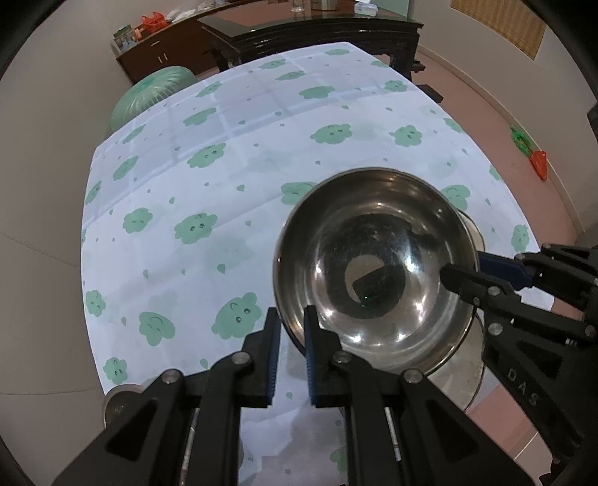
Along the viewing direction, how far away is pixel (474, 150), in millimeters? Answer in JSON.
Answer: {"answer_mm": 294}
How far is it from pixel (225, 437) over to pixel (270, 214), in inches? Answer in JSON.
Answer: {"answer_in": 11}
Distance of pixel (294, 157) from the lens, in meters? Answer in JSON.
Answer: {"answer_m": 0.31}
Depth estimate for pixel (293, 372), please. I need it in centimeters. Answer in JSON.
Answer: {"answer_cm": 23}
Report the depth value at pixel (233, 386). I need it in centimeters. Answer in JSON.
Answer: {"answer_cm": 6}
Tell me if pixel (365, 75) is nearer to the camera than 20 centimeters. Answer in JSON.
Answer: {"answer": false}
